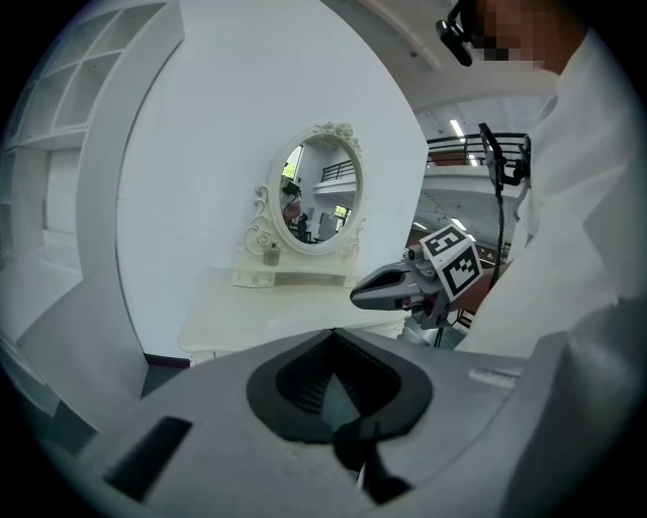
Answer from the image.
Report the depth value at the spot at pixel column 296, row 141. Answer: about 58.3 centimeters
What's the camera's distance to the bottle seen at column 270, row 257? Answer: about 63.8 centimeters
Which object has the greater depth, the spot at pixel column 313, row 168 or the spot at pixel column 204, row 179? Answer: the spot at pixel column 313, row 168
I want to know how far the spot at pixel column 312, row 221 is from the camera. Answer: about 76.0 centimeters
